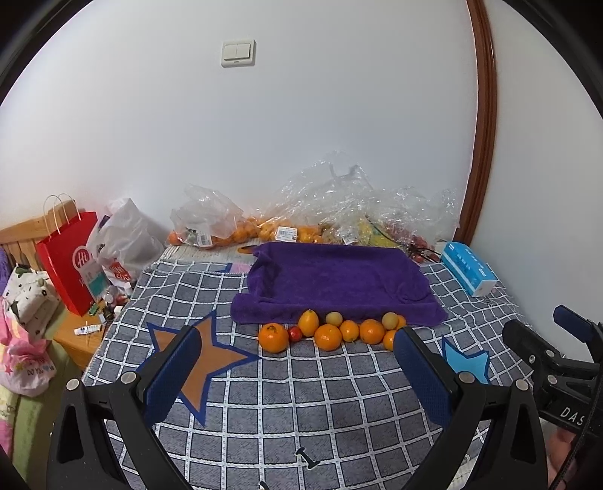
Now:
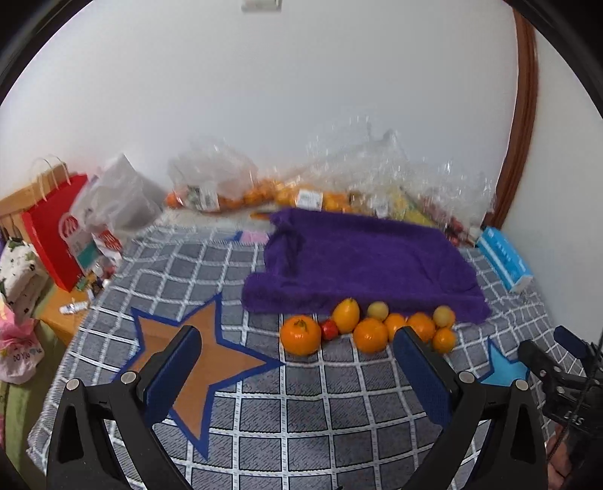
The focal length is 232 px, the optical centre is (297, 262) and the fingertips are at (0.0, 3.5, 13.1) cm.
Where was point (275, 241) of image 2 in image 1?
[255, 270]
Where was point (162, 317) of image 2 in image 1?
[171, 328]
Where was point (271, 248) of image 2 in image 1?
[252, 275]
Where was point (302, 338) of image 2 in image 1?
[273, 338]
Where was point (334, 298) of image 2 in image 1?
[299, 310]
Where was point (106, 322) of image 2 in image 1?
[127, 333]
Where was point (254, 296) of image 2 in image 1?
[240, 311]
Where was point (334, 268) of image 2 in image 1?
[304, 290]
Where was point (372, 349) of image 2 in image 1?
[329, 347]
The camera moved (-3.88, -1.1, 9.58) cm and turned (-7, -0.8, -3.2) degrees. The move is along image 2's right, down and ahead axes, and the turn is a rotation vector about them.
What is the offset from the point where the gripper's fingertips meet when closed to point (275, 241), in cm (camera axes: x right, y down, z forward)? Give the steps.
Match in image 1: (255, 270)
Lens distortion: small
Without the rotation = (255, 270) rotated by (7, 0.8, 3.2) degrees = (259, 239)
Disparity in x = 259 - 275 = -16 px
Pixels from centre = 259 - 297 = -38 px
Depth = (focal length * move right - pixels from centre * move ahead) / disparity = (232 * (-3.88) - (-38) * 9.58) / (-16) = (-900.16 - (-364.04)) / (-16) = -536.12 / (-16) = 33.5 cm
Right of the camera = (x - centre x) * depth / focal length = (275 - 297) * 33.5 / 232 = -3.2 cm
Down from the camera = (y - centre y) * depth / focal length = (241 - 262) * 33.5 / 232 = -3.0 cm
Offset = (right, down, depth) - fingertips = (-3.2, -3.0, 33.5) - (0.0, 3.5, 13.1) = (-3.2, -6.5, 20.4) cm
Is that point where the fingertips would close? no
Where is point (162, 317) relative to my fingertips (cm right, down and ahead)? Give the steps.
Match in image 1: (171, 328)
Lens distortion: too large to triangulate
Estimated depth ≈ 24.6 cm
Right of the camera ≈ -16.6 cm
Down from the camera ≈ 6.8 cm
Offset = (right, down, depth) - fingertips = (-16.6, 6.8, 24.6) - (0.0, 3.5, 13.1) = (-16.6, 3.3, 11.5) cm
Is that point where the fingertips would close? no
